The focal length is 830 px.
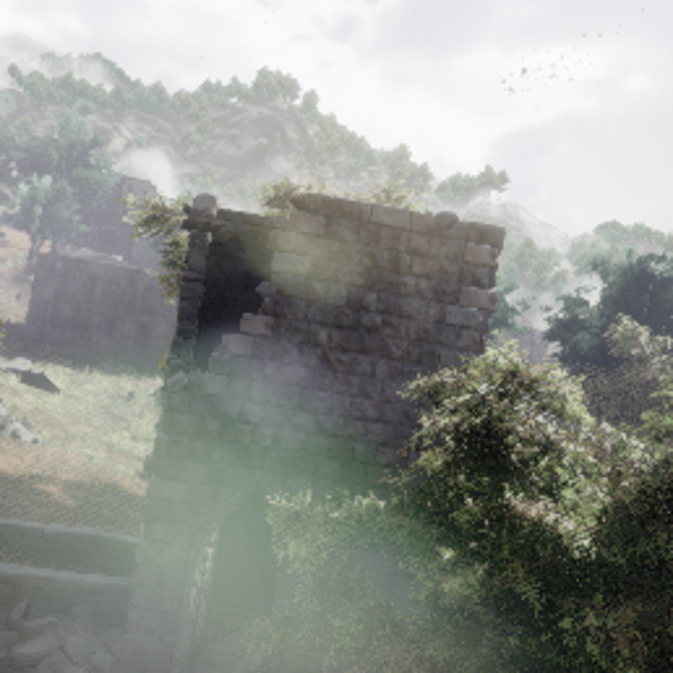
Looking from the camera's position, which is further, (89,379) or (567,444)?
(89,379)

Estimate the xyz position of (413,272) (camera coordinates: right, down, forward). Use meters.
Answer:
(1.44, -1.24, 16.34)

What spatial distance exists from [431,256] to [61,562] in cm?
1119

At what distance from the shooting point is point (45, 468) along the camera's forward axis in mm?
26331

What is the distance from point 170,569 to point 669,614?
9.95 meters

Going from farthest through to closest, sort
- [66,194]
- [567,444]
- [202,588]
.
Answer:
[66,194], [202,588], [567,444]

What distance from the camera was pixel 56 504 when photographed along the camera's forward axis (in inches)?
933

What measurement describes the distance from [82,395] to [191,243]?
77.3ft

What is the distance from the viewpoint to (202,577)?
16089 millimetres

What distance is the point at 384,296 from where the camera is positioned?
16250mm

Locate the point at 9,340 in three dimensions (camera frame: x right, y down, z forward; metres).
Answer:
(-18.72, 0.26, 46.30)

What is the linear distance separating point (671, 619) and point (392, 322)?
8.99m

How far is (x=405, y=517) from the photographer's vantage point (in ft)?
34.2

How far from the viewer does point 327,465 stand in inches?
637

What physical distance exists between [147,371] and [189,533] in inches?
1348

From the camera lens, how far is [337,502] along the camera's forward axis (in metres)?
10.4

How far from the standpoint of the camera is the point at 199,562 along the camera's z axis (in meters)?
15.9

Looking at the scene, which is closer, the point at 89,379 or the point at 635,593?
the point at 635,593

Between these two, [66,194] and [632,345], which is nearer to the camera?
[632,345]

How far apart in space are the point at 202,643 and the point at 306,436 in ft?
18.9

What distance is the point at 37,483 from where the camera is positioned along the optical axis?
82.0 feet

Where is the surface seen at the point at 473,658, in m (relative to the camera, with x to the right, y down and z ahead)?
(1.37, 3.31, 8.77)

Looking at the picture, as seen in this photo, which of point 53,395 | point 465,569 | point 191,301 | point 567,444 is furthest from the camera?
point 53,395
